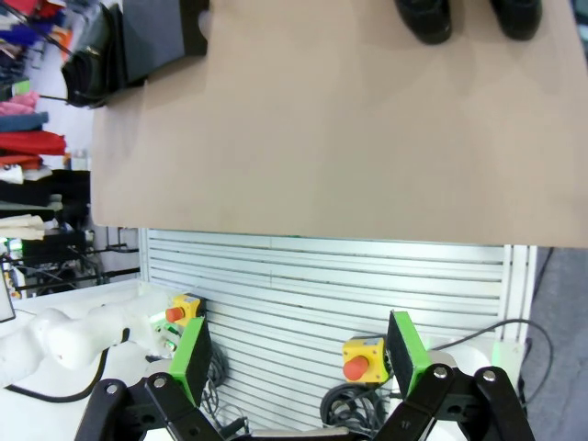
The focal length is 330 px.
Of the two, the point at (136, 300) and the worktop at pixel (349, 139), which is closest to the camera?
The worktop at pixel (349, 139).
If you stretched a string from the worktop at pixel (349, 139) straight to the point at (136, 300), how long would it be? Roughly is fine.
74 centimeters.
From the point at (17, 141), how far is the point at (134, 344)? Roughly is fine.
133 centimeters.
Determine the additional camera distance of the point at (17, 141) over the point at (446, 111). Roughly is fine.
93 centimeters.
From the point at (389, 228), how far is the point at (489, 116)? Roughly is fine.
21 centimeters.
